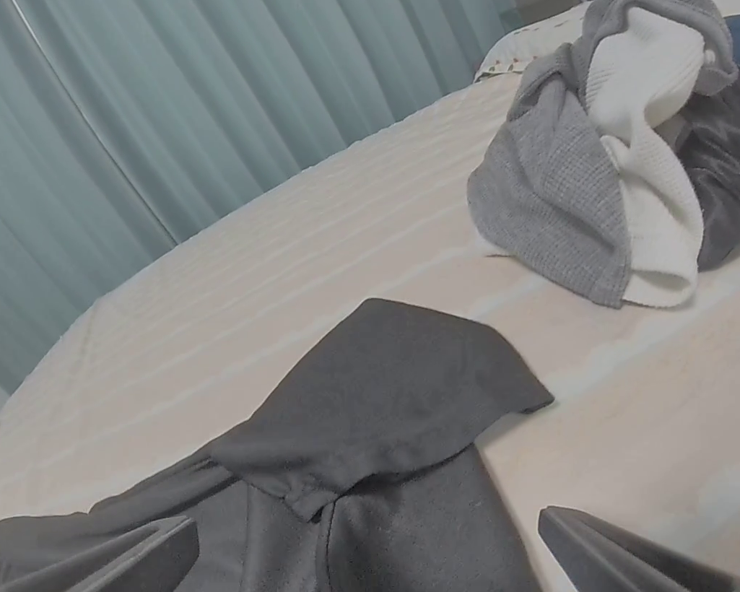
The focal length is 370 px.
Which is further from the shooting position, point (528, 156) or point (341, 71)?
point (341, 71)

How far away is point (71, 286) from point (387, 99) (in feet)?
5.272

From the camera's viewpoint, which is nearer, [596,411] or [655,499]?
[655,499]

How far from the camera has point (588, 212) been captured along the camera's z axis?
0.174 metres

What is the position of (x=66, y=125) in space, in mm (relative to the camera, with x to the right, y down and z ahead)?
(-1166, -691, 1144)

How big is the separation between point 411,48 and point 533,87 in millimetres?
1244

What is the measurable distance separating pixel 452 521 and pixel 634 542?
63 millimetres

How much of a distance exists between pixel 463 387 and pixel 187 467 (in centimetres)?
16.9

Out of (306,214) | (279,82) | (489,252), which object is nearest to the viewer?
(489,252)

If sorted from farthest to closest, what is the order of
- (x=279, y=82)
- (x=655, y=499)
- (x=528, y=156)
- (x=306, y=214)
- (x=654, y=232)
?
(x=279, y=82), (x=306, y=214), (x=528, y=156), (x=654, y=232), (x=655, y=499)

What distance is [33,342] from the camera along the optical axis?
156.1 cm

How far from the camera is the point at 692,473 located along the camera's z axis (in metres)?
0.095

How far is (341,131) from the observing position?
133.7cm

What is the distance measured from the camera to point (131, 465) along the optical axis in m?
0.246

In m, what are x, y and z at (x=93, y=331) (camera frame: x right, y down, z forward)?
(-0.689, 0.075, 0.796)

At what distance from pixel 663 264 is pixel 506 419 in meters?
0.103

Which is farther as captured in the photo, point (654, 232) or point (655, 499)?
point (654, 232)

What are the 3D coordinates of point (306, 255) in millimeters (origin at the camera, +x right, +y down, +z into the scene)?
(-74, -48, 436)

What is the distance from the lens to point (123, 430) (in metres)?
0.297

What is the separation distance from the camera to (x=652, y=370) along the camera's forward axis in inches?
5.28

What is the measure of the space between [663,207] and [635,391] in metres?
0.091

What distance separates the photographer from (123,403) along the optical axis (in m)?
0.347

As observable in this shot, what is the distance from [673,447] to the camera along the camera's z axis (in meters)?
0.106
